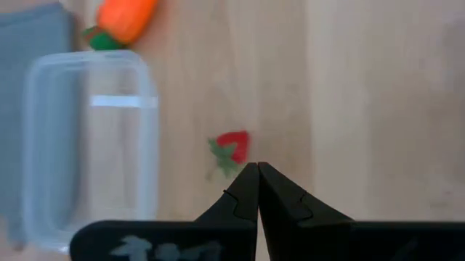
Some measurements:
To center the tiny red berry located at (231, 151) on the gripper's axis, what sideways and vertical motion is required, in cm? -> To line the gripper up with the tiny red berry located at (231, 151) in its own frame, it should move 1.3 centimetres left and 3.7 centimetres down.
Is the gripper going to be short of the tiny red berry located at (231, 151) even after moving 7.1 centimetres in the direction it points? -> yep
